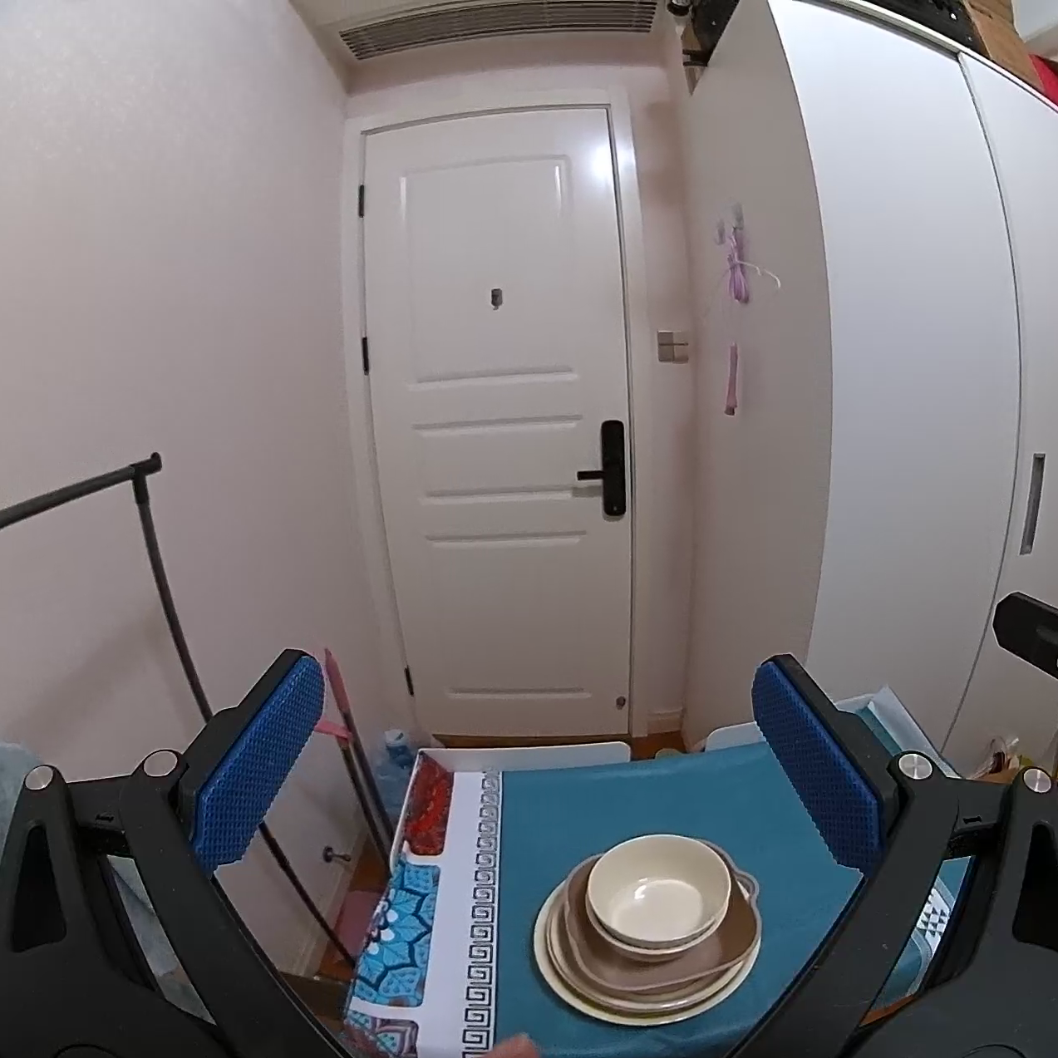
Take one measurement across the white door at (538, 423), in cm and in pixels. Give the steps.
Actual size: about 74.3 cm
Opposite edges: (373, 432), (630, 419)
Size in the image = sqrt((630 - 373)^2 + (432 - 419)^2) = 257 px
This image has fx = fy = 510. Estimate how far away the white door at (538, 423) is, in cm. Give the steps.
Distance from the camera = focal length * actual size / size in the image = 510 * 74.3 / 257 = 147.4 cm
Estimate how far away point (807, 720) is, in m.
0.08
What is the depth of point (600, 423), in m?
1.42
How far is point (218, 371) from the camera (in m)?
0.79
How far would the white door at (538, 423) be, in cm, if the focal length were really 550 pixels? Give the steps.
Distance from the camera = focal length * actual size / size in the image = 550 * 74.3 / 257 = 159.0 cm
